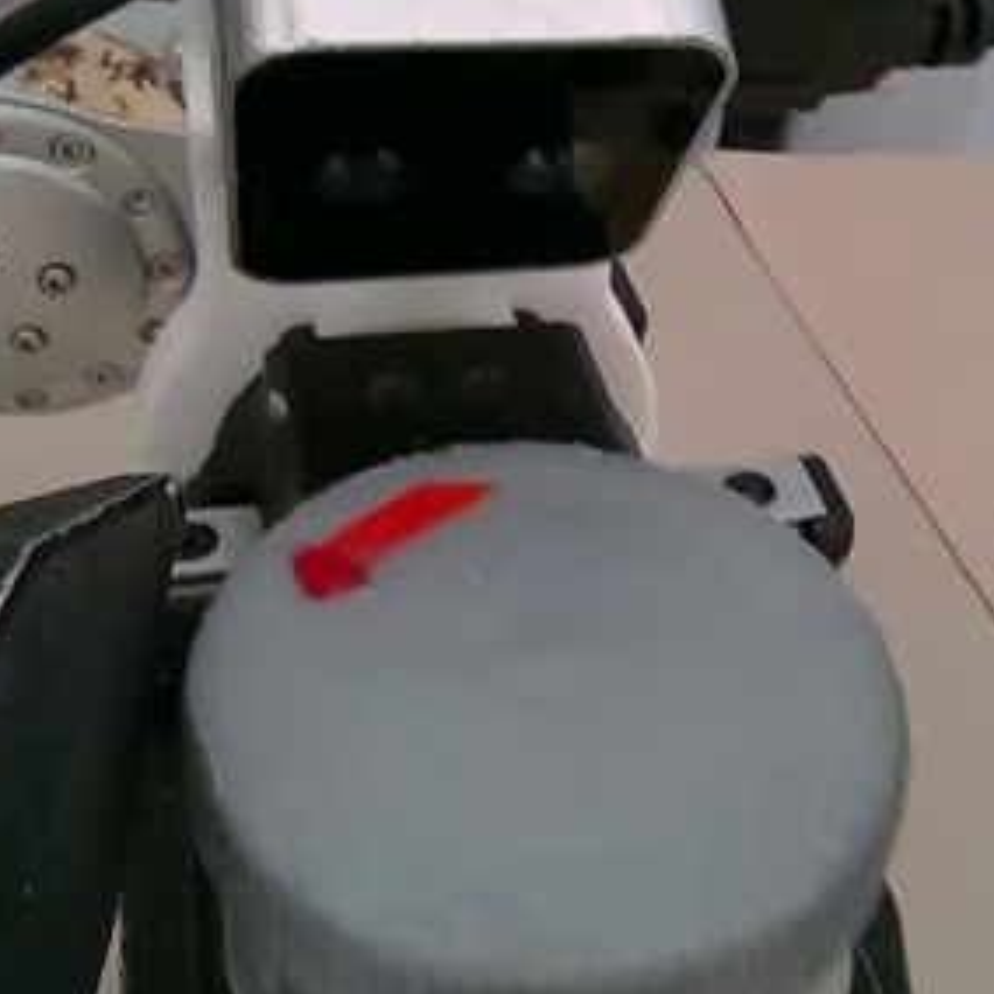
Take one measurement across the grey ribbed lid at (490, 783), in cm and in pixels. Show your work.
Actual size ≈ 4.3 cm
Edge pixels: (186, 707), (882, 881)
Size in pixels = √((882 − 186)² + (881 − 707)²) = 717 px
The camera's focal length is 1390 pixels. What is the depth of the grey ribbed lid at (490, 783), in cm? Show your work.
Distance from the camera = focal length × actual size ÷ size in pixels = 1390 × 4.3 ÷ 717 = 8.3 cm
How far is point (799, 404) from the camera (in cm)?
51.8
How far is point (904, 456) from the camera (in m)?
0.495
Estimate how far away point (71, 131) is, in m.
0.205
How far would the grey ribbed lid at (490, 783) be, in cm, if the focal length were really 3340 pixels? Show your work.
Distance from the camera = focal length × actual size ÷ size in pixels = 3340 × 4.3 ÷ 717 = 20.0 cm
